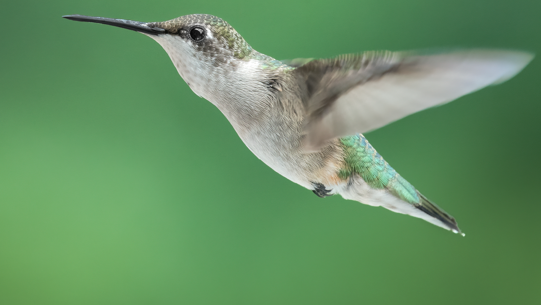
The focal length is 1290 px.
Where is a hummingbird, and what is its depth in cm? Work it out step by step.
Location: (322, 105)
Endpoints: (67, 17), (509, 77)
Apparent span = √((509 - 67)² + (77 - 17)²) = 446 px
Physical span ≈ 8.7 cm
Distance = focal length × physical span / apparent span = 1290 × 8.7 / 446 = 25.2 cm
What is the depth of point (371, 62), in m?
0.232
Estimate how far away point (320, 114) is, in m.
0.250
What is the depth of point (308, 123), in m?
0.252
